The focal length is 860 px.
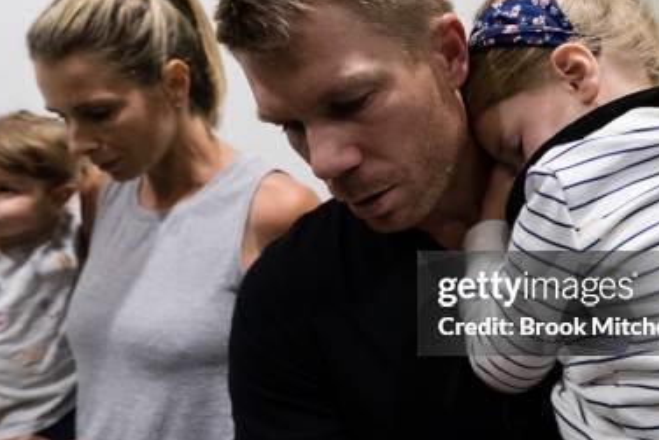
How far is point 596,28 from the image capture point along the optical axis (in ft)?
2.90

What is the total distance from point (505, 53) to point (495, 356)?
0.30 meters

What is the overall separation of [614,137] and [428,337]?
0.94 ft

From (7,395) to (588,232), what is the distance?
3.17 ft

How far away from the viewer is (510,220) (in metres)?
0.82

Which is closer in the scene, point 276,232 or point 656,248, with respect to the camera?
point 656,248

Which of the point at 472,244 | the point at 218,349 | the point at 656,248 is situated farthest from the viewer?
the point at 218,349

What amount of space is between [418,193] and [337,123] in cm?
11

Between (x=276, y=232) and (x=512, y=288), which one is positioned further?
(x=276, y=232)

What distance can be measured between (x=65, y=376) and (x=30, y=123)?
41cm

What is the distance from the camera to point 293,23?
783 mm

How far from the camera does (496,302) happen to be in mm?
787

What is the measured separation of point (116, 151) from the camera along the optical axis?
3.99 feet

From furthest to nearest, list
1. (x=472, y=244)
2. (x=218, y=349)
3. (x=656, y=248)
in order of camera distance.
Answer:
1. (x=218, y=349)
2. (x=472, y=244)
3. (x=656, y=248)

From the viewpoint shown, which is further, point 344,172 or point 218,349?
point 218,349

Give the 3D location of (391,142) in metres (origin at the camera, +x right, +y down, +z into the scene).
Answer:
(0.06, -0.07, 0.83)

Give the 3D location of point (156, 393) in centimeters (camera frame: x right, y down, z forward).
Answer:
(-24, 24, 119)

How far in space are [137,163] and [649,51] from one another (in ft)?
2.31

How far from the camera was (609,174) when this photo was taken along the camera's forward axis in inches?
29.0

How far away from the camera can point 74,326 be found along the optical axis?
1.26 meters

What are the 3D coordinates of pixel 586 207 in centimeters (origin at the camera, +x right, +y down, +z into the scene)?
(22, -1, 73)

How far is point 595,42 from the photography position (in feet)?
2.86

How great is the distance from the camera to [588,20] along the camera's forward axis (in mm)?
886
